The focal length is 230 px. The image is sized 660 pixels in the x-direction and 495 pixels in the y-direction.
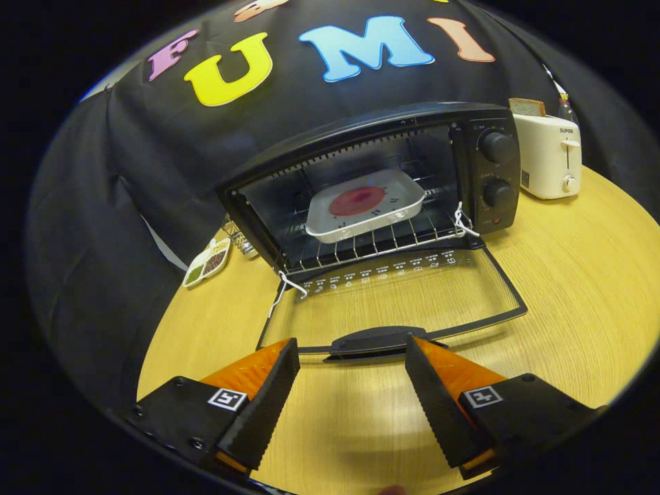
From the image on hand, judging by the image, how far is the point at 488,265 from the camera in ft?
0.699

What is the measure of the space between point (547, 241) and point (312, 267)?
315 millimetres

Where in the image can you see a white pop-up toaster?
(550, 157)

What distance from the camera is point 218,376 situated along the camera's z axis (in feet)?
0.282

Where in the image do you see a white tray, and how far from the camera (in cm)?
[404,213], 22.3 cm

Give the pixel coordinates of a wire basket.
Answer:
[239, 237]

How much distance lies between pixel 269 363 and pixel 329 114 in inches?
25.96

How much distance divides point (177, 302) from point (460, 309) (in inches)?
23.01

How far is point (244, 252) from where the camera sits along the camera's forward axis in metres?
0.434

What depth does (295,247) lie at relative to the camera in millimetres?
316

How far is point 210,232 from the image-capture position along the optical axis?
765 mm

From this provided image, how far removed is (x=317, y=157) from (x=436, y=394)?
222mm

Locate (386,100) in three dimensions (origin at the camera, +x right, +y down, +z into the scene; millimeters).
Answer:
(143, -482, 494)

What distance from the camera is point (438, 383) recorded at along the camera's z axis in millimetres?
76

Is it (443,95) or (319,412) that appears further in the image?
(443,95)

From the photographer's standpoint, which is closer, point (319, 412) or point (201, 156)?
point (319, 412)

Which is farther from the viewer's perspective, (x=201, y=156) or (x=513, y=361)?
(x=201, y=156)

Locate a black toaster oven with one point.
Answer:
(390, 137)

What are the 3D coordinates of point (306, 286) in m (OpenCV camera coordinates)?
(-0.033, 0.061, 0.305)

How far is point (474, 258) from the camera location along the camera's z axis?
0.751ft

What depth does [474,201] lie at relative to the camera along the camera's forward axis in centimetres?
20.3
